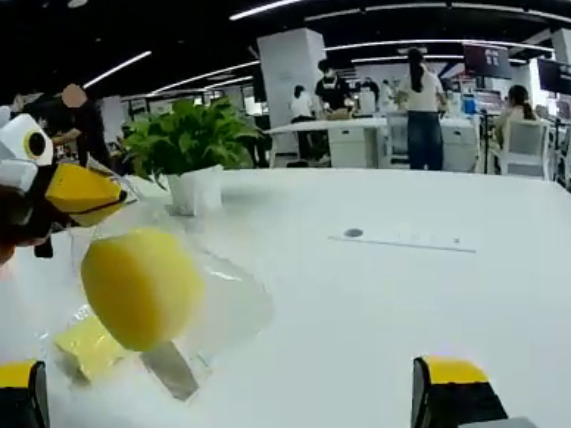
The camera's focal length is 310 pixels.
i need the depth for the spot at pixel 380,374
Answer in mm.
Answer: 281 mm
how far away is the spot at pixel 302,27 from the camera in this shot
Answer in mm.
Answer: 4998 mm
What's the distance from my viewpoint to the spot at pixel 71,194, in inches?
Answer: 6.0 in
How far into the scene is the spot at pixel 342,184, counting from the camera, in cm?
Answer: 95.6 cm
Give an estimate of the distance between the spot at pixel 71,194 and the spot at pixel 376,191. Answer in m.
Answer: 0.798 m
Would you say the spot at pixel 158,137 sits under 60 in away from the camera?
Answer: Yes
